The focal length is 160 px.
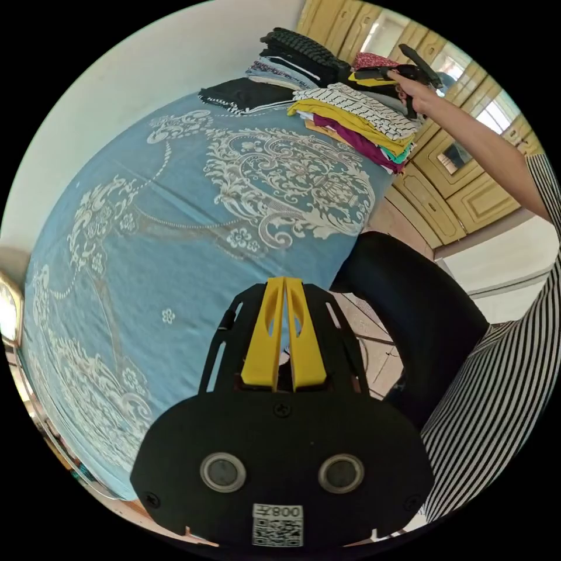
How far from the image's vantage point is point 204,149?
31.0cm

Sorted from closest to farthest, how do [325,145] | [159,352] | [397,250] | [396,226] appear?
[159,352] → [397,250] → [325,145] → [396,226]

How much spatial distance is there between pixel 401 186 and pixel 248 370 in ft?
5.22

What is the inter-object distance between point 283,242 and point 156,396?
0.38 m

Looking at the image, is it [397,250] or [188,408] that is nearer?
[188,408]

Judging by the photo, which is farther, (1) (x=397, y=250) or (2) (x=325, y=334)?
(1) (x=397, y=250)

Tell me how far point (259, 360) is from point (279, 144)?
1.653 ft

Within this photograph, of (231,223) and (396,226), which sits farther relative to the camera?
(396,226)

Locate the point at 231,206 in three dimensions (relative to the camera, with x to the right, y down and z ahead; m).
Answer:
(-0.103, -0.157, 0.294)

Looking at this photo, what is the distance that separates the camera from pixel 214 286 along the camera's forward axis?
26.5cm

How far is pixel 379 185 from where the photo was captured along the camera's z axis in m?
0.38

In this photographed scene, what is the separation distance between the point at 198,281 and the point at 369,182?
0.49 m

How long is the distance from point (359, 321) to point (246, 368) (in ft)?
3.66

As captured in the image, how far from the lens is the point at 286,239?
295 millimetres

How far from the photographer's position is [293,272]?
283 millimetres

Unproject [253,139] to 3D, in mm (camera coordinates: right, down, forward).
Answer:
(-82, -399, 340)

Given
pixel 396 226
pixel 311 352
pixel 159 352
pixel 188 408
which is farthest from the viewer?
pixel 396 226

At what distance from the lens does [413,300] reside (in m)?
0.23

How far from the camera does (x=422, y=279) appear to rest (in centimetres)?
23.9

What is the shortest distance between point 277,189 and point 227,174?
0.12 m

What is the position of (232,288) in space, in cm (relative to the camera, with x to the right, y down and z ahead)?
(-8.5, 0.5, 26.8)

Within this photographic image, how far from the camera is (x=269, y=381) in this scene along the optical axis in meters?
0.06

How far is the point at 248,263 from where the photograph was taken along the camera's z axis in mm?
279
